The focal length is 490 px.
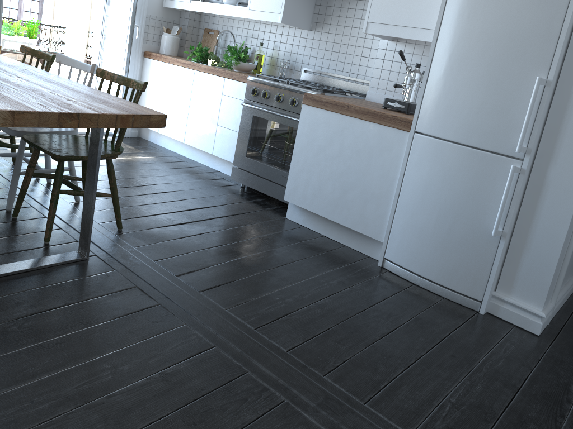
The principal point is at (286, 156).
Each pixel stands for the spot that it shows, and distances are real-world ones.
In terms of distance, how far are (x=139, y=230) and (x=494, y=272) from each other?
1887 mm

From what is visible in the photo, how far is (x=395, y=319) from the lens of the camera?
2.28 m

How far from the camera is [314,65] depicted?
164 inches

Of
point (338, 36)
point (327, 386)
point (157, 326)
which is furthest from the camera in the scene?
point (338, 36)

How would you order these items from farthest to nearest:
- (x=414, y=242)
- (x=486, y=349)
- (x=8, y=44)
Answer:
(x=8, y=44)
(x=414, y=242)
(x=486, y=349)

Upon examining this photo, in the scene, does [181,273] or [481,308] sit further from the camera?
[481,308]

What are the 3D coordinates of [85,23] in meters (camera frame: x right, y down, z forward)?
(-5.20, -3.43, 12.73)

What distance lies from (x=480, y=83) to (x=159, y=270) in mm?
1812

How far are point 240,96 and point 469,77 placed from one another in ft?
6.62

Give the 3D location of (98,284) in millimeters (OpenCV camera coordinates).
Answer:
(-799, 549, 2096)

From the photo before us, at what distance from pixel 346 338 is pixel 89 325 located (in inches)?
39.6

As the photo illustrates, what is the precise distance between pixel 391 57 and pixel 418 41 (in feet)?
0.74

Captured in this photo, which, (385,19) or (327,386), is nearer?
(327,386)

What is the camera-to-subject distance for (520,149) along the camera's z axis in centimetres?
233

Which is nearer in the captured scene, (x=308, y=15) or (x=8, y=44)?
(x=308, y=15)

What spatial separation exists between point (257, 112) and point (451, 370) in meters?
2.29

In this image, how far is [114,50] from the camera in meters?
14.9

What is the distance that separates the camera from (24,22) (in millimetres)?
11052

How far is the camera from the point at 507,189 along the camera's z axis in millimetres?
2373

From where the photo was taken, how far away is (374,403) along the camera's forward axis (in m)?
1.68

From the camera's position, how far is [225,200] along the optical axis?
140 inches

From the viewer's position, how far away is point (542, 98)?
2.30m

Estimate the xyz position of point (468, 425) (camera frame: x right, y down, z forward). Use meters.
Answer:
(0.61, 0.91, 1.66)
